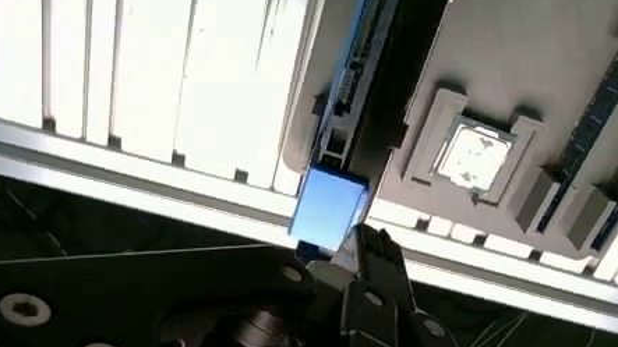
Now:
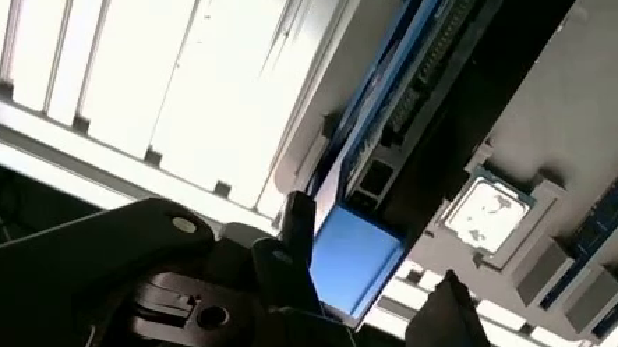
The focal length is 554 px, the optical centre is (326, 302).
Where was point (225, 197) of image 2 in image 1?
[244, 182]
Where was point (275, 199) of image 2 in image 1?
[288, 177]
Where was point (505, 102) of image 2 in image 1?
[422, 64]
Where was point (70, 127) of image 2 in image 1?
[106, 146]
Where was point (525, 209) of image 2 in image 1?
[507, 146]
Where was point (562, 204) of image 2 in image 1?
[542, 134]
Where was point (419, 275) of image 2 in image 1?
[426, 222]
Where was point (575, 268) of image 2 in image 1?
[562, 191]
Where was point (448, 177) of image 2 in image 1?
[391, 131]
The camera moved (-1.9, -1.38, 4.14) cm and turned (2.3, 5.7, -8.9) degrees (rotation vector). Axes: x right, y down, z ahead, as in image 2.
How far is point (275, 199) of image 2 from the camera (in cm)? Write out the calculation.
In image 1: (288, 177)
Lens distortion: small
Corrected for the turn = (288, 177) rotated by (-2.3, -5.7, 8.9) degrees = (251, 190)
Parallax in x = 251 − 275 = -24 px
Pixels from centre = 251 − 326 = -75 px
Depth = (focal length × move right − pixels from centre × move ahead) / parallax = (554 × (-1.9) − (-75) × 4.14) / (-24) = (-1052.6 − (-310.5)) / (-24) = -742.1 / (-24) = 30.9 cm
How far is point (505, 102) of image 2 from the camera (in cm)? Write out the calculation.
In image 1: (422, 64)
Lens distortion: small
Corrected for the turn = (422, 64) rotated by (-2.3, -5.7, 8.9) degrees = (398, 106)
Parallax in x = 398 − 505 = -107 px
Pixels from centre = 398 − 326 = 72 px
Depth = (focal length × move right − pixels from centre × move ahead) / parallax = (554 × (-1.9) − 72 × 4.14) / (-107) = (-1052.6 − 298.08) / (-107) = -1350.68 / (-107) = 12.6 cm
